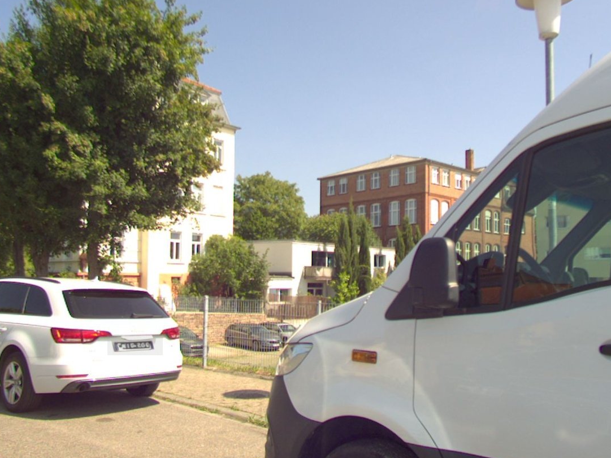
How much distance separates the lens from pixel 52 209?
45.3 ft

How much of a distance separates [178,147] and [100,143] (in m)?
1.87

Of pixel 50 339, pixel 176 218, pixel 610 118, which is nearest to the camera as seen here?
pixel 610 118

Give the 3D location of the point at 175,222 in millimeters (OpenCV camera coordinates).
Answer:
(-3505, -158, 15000)

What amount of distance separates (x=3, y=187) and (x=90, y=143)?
235cm

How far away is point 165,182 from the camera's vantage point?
46.5ft

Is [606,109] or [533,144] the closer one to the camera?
[606,109]

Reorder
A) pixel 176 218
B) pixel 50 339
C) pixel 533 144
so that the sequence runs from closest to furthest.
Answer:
1. pixel 533 144
2. pixel 50 339
3. pixel 176 218

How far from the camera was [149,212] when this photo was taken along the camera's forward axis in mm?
13374

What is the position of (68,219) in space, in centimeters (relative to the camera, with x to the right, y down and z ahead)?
(-553, -19, 1301)

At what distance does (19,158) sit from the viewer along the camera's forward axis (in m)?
12.9

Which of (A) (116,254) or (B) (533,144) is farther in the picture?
(A) (116,254)

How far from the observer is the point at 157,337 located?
627cm

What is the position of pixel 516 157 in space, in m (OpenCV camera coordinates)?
(0.94, -0.31, 2.56)

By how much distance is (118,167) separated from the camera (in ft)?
43.7

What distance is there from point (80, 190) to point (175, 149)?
2.37m

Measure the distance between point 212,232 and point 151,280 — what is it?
6.73m

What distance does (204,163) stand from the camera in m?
14.1

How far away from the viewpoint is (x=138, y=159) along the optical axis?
13.0 metres

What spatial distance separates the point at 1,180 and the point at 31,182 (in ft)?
2.84

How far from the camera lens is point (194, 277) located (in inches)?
1630

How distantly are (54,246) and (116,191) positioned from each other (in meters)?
2.16

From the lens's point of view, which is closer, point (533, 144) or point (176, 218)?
point (533, 144)
